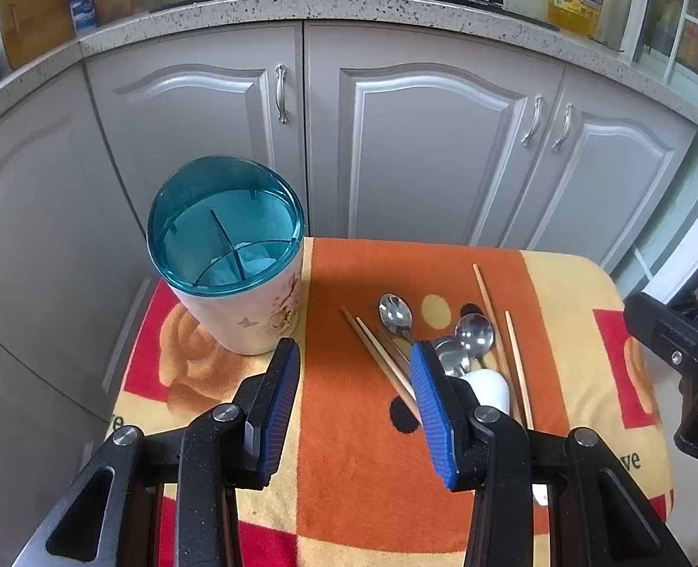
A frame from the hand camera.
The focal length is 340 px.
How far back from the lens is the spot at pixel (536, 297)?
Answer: ~36.1cm.
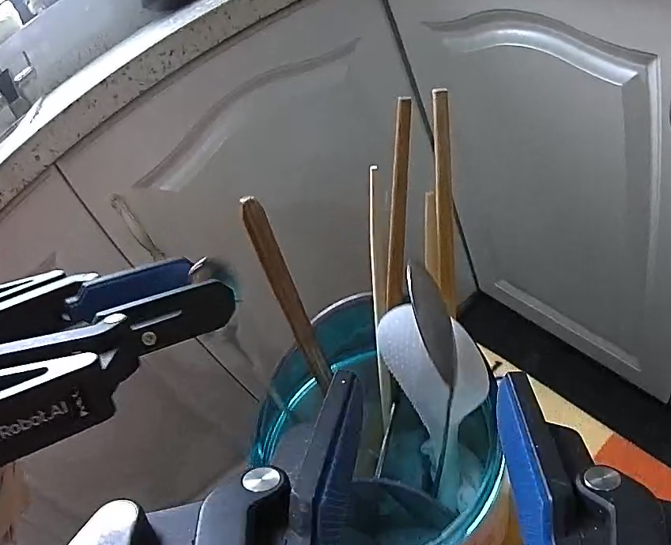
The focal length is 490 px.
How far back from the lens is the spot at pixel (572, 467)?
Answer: ~7.6cm.
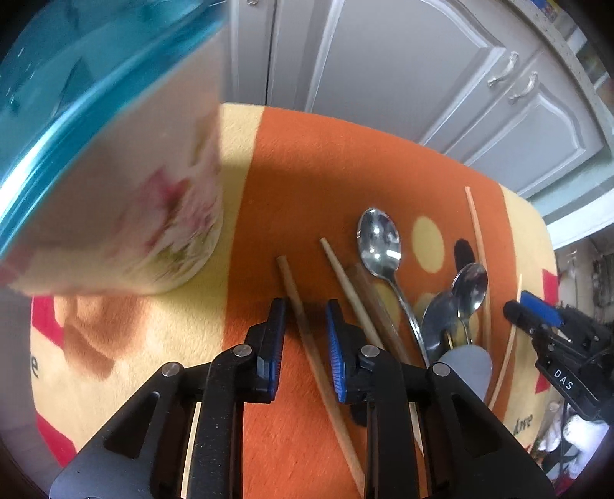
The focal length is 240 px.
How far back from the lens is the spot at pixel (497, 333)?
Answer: ~14.6cm.
